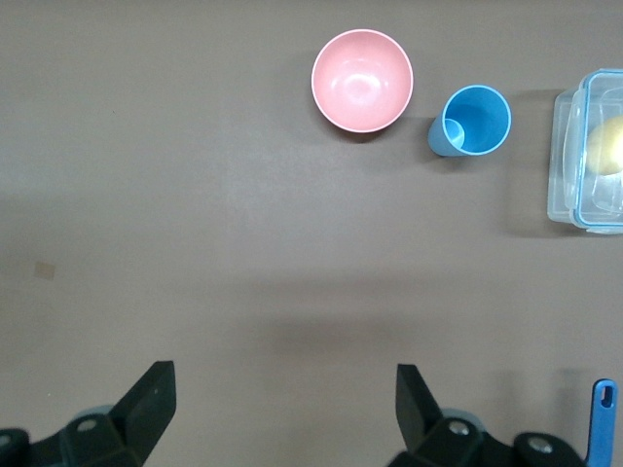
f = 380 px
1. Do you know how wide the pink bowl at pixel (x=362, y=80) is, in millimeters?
137 millimeters
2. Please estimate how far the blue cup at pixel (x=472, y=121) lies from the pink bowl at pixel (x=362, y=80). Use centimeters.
16.4 centimeters
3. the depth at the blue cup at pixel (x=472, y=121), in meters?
0.518 meters
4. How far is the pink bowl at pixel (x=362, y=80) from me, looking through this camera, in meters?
0.535 meters
